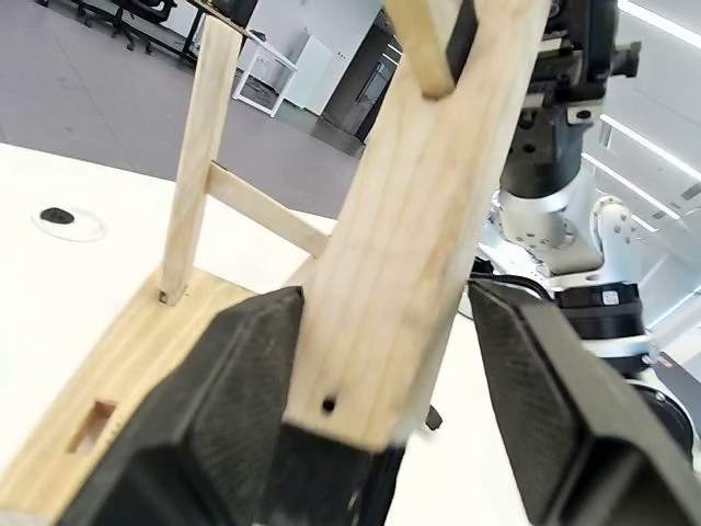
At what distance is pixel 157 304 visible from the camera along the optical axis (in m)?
0.294

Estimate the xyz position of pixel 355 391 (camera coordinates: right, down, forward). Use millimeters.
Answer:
(-4, 30, 89)

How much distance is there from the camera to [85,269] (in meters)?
0.304

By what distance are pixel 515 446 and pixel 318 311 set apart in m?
0.058

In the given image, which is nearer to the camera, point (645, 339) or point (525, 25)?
point (525, 25)

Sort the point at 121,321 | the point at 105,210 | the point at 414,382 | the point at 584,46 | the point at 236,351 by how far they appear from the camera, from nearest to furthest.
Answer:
the point at 236,351 → the point at 414,382 → the point at 584,46 → the point at 121,321 → the point at 105,210

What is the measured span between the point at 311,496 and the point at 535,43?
6.03 inches

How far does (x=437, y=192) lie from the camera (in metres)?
0.093

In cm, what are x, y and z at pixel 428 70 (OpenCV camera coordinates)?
(1.6, -5.7, 9.1)

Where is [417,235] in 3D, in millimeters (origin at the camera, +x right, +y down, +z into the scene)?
(13, -12, 92)

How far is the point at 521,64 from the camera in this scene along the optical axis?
0.324 ft

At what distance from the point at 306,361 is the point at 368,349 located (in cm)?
1.9

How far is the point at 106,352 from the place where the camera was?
0.821 feet

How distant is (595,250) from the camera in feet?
0.901

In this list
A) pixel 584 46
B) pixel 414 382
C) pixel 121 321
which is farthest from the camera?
pixel 121 321

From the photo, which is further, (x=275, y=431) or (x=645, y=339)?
(x=645, y=339)

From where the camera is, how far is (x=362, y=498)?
8.8cm

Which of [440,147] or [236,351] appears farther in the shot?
[440,147]

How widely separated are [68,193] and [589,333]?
1.769ft

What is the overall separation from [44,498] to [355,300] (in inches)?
8.85

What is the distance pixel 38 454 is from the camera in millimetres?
189

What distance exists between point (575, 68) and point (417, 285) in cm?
16.8

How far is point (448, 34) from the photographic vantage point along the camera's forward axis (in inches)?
3.37
